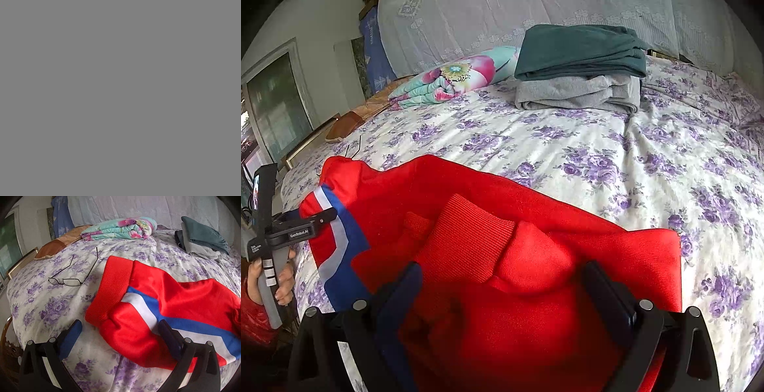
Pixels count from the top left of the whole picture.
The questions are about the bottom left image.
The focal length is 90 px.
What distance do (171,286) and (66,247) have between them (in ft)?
1.883

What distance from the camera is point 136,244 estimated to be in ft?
1.015

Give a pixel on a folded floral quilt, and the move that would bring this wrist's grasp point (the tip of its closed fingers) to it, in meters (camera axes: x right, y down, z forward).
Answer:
[120,229], offset (0.004, -0.374, 0.261)

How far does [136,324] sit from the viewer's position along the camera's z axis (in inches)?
3.19

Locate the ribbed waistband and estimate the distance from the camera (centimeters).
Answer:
(114,285), 10.3 centimeters

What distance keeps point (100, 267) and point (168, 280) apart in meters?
0.146

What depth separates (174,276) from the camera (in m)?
0.184

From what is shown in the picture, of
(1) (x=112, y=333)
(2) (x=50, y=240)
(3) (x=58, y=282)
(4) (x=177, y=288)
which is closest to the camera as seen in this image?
(1) (x=112, y=333)

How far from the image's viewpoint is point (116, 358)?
84 millimetres

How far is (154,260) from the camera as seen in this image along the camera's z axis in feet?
0.734

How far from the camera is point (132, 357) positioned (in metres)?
0.066

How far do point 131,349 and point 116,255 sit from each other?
24.5 centimetres

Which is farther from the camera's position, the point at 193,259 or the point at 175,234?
the point at 175,234

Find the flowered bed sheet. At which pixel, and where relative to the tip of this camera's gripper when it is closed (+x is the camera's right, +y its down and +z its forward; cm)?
[45,304], offset (-14.5, -1.6, 0.5)

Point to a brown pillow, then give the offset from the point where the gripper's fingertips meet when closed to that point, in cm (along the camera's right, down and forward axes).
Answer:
[52, 248], offset (-41.9, -32.3, 28.3)

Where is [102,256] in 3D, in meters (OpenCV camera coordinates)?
(-0.053, -0.116, 0.262)

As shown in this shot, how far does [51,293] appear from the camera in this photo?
161 mm

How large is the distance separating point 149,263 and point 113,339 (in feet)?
0.686

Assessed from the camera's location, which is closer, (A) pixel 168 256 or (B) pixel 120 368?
(B) pixel 120 368

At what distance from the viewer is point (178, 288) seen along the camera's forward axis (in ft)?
0.416

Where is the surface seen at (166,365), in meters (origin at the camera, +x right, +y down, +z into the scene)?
(0.046, 0.069, 0.063)
